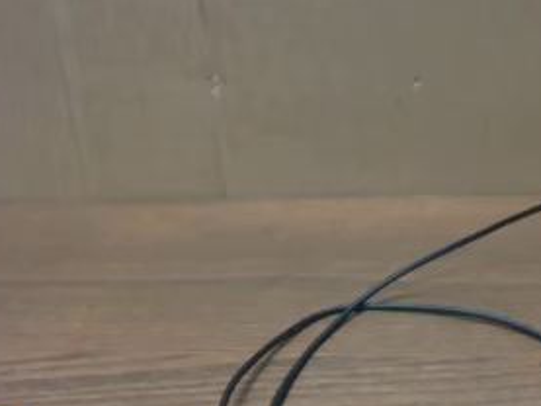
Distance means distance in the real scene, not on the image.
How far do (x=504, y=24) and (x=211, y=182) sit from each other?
31.9cm

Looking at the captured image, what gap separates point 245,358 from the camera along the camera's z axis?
413 millimetres

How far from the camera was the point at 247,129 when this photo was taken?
628 millimetres

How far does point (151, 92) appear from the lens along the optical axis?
2.073 feet

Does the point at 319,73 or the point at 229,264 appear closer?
the point at 229,264

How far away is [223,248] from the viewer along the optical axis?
55.5 cm

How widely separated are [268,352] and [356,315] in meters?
0.070

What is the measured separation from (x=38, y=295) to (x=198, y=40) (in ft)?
0.870

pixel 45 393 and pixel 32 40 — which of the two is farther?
pixel 32 40

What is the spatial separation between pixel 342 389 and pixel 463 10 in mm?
350

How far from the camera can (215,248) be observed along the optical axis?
557 millimetres

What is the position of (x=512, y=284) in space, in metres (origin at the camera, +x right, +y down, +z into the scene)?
(0.180, 0.060, 0.451)

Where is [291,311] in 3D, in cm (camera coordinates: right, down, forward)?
(1.7, 7.7, 45.3)

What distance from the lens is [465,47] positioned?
55.4 centimetres

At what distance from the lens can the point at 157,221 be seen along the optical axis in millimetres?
622

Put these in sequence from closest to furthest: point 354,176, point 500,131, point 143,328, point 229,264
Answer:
point 143,328, point 229,264, point 500,131, point 354,176

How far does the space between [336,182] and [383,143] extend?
0.062 meters

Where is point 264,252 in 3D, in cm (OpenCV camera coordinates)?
(-0.3, 4.2, 53.9)

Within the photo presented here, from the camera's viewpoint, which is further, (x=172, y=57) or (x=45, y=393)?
(x=172, y=57)

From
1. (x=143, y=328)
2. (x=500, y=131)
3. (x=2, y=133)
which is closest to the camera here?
(x=143, y=328)

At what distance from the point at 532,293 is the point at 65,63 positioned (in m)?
0.475

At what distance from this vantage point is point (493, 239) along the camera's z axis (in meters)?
0.516

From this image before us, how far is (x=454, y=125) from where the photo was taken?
584 mm
